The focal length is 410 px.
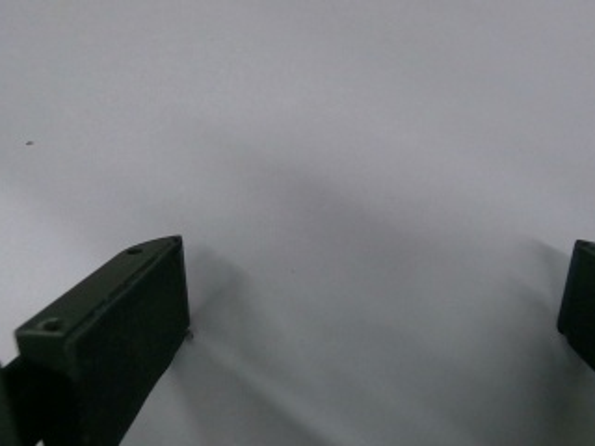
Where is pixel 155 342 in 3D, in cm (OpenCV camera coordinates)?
(-2.8, 2.3, 8.1)

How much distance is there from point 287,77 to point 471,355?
0.374 feet

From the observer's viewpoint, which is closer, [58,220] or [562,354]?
[562,354]

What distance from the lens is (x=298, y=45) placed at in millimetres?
156

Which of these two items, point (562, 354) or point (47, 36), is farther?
point (47, 36)

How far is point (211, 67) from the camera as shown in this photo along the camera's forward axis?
155mm

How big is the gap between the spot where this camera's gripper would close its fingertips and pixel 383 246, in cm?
1.6

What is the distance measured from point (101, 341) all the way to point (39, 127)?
12.0 cm

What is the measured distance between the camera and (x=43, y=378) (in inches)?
2.33

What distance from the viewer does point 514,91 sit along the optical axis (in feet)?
0.460

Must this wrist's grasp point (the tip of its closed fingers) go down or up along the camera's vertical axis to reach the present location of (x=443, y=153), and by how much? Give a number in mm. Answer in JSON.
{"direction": "up", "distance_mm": 30}

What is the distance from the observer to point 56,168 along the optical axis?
0.146 m

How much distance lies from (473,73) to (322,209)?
7.7cm

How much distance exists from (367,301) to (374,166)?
45 mm

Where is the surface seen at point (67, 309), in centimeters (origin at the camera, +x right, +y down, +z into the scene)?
(-3.5, 1.3, 6.4)

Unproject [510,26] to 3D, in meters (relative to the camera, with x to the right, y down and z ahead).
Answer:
(0.083, -0.077, 0.150)

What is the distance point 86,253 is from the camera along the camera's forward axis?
134mm

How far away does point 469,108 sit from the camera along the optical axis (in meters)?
0.139

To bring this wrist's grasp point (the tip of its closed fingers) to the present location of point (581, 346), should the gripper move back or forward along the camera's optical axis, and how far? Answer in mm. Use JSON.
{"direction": "back", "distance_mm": 29}

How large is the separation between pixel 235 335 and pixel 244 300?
0.011m

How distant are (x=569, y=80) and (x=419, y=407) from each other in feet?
0.418

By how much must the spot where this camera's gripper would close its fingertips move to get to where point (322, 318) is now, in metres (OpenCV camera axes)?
(-0.011, 0.022, 0.009)

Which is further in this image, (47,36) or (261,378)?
(47,36)

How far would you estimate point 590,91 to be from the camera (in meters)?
0.138

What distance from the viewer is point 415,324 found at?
11.7 centimetres
